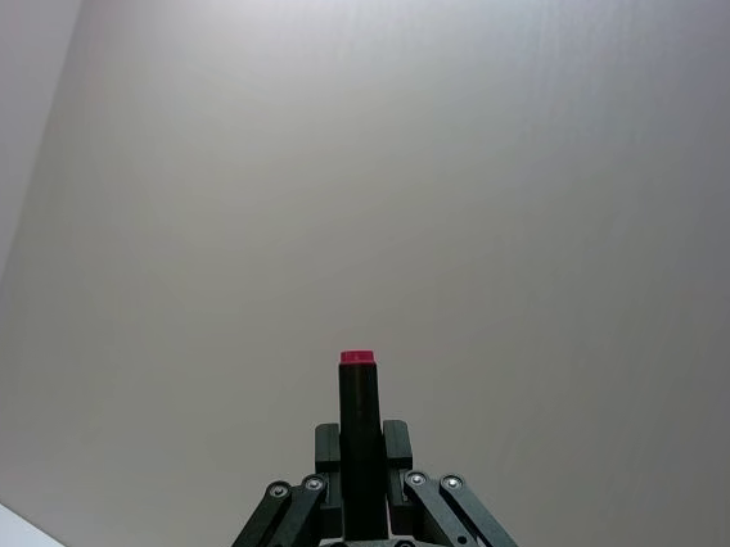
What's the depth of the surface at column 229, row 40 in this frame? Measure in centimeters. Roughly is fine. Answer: 62 centimetres
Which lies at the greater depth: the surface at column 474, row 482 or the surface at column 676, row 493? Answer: The surface at column 474, row 482
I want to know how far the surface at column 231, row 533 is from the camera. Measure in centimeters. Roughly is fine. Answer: 48 centimetres
